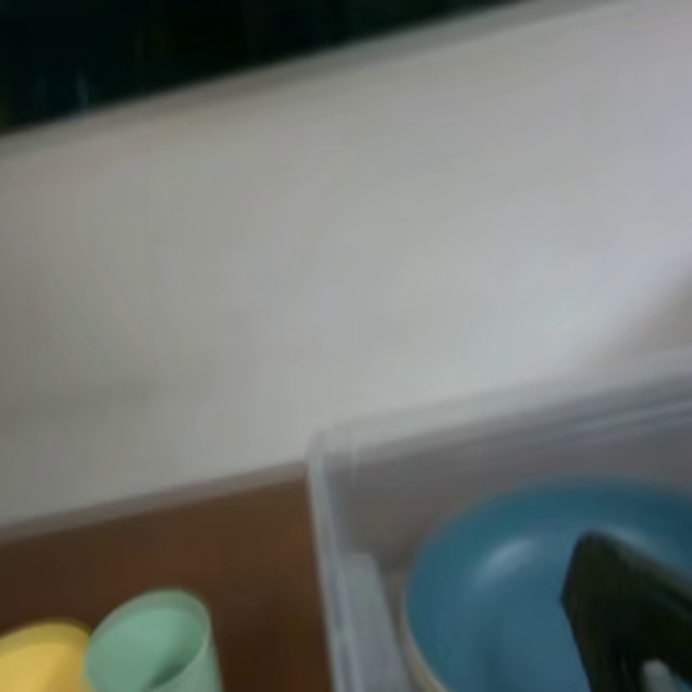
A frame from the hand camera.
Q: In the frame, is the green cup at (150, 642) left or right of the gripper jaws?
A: left
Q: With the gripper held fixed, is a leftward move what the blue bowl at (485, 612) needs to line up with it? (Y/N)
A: Y
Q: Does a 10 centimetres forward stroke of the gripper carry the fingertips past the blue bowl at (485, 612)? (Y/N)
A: N
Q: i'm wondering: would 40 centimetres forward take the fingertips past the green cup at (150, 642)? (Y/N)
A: Y
